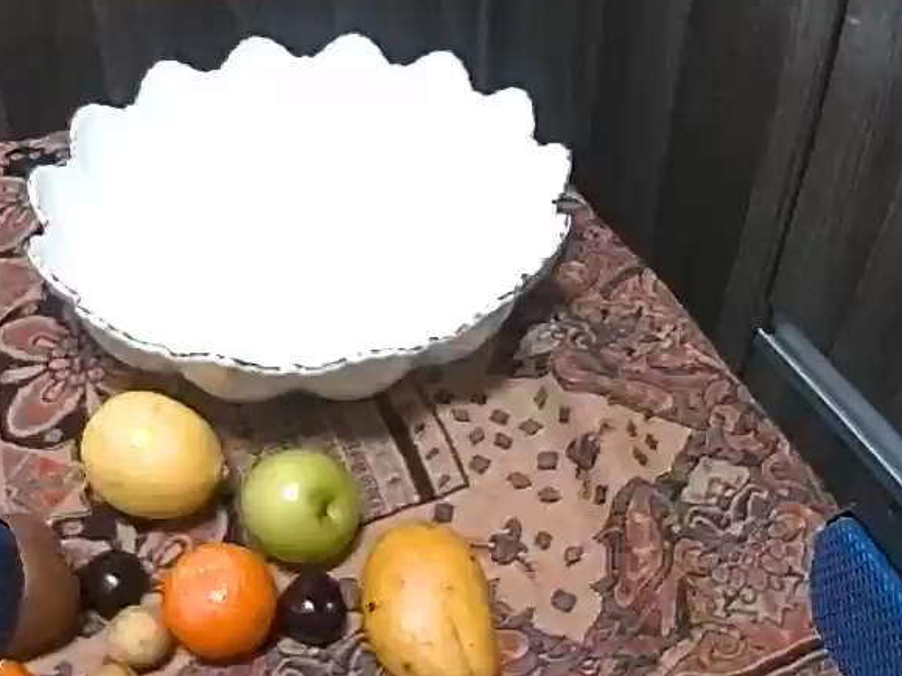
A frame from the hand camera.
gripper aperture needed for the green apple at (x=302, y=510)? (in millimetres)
50 millimetres.
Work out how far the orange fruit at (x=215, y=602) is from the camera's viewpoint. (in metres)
0.338 metres.
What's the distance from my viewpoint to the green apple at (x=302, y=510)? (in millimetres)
370 millimetres.
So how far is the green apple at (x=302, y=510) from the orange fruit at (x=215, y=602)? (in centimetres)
5.3 centimetres.
